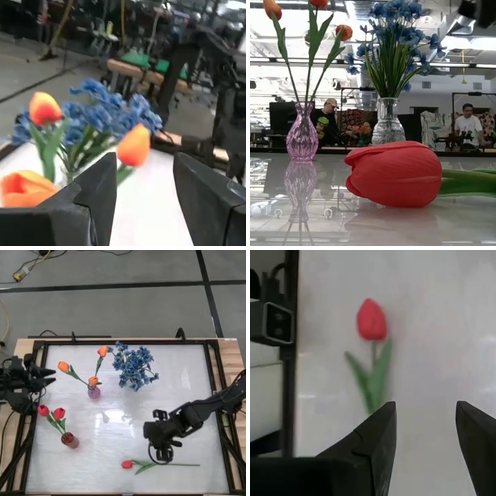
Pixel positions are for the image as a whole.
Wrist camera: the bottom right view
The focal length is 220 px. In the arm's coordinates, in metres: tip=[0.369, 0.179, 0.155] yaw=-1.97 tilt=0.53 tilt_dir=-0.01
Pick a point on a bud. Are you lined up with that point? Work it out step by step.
Bud: pixel (371, 320)
Where the gripper would land: (441, 406)
Gap right in the picture ≈ -0.073 m
Gap up in the picture ≈ 0.094 m
Picture right, in the arm's axes = (cos(yaw), sin(yaw)) = (cos(-1.97), sin(-1.97)) = (-0.389, -0.921)
Picture up, in the arm's axes = (-sin(yaw), cos(yaw)) = (0.921, -0.389)
Move = gap right × picture right + gap up × picture up = -0.073 × (-0.389, -0.921) + 0.094 × (0.921, -0.389) = (0.115, 0.031) m
Target = tip + move = (0.369, 0.179) + (0.115, 0.031) = (0.484, 0.210) m
Distance to move = √(0.115² + 0.031²) = 0.119 m
Lined up (within 0.02 m)? 0.119 ≥ 0.02, so no
